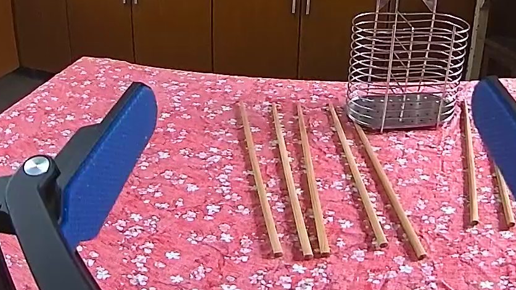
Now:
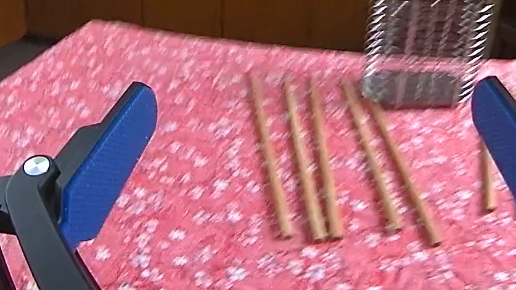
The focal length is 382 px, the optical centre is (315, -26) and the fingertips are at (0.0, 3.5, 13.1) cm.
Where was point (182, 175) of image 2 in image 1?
[176, 201]
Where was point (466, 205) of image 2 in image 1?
[449, 220]
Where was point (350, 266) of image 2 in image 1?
[338, 280]
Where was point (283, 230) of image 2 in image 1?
[273, 249]
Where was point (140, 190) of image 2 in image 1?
[136, 215]
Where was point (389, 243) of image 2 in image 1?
[376, 258]
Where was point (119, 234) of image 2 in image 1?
[118, 255]
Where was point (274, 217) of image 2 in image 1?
[264, 237]
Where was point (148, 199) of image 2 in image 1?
[145, 222]
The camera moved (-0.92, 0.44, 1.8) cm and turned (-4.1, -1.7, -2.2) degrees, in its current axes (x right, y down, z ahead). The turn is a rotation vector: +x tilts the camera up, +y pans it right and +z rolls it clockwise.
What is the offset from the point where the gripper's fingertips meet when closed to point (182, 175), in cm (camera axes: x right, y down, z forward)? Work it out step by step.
In image 1: (176, 201)
Lens distortion: too large to triangulate
Depth by eye ≈ 27.2 cm
Right of the camera ≈ -11.1 cm
Down from the camera ≈ 16.8 cm
Offset = (right, down, depth) - fingertips = (-11.1, 16.8, 27.2) - (0.0, 3.5, 13.1) = (-11.1, 13.3, 14.1) cm
Between the fingers? no
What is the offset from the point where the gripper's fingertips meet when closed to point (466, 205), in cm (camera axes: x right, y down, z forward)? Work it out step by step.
In image 1: (449, 220)
Lens distortion: too large to triangulate
Depth by eye ≈ 25.9 cm
Right of the camera ≈ 12.7 cm
Down from the camera ≈ 19.4 cm
Offset = (right, down, depth) - fingertips = (12.7, 19.4, 25.9) - (0.0, 3.5, 13.1) = (12.7, 15.9, 12.8) cm
Between the fingers? no
